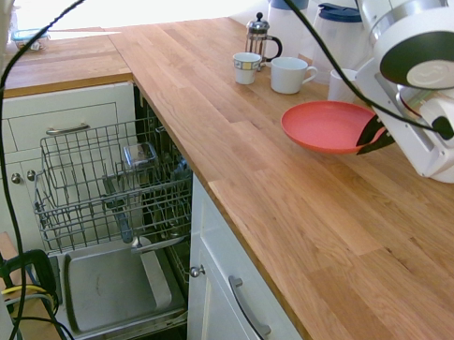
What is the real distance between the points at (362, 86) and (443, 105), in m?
0.152
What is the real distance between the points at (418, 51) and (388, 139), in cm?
23.9
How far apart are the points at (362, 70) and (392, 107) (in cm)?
8.1
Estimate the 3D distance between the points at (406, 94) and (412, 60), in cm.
12.6
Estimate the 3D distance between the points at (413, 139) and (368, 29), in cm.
19.7
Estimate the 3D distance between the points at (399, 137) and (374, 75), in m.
0.104
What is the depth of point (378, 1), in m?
0.429
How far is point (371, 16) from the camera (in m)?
0.438
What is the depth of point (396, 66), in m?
0.406
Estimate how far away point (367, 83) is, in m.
0.596
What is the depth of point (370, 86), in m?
0.591
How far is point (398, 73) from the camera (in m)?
0.411
